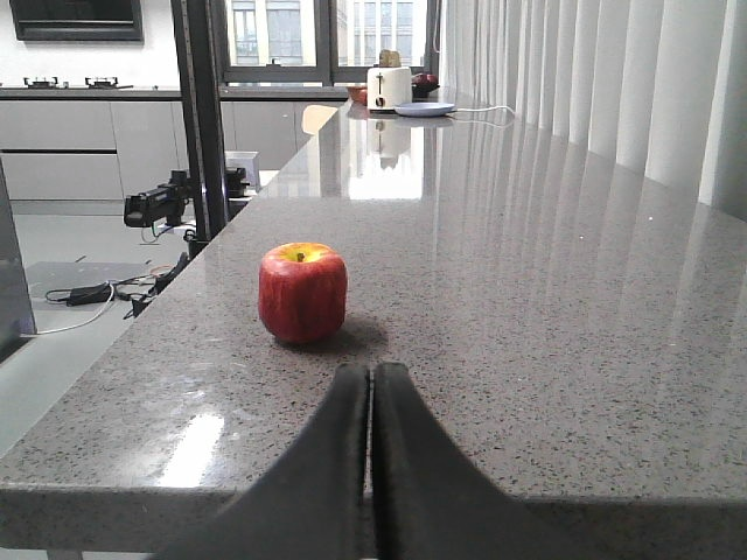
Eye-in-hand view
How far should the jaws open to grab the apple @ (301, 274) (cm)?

About 6.1 centimeters.

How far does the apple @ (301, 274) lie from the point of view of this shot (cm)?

39.4 centimeters.

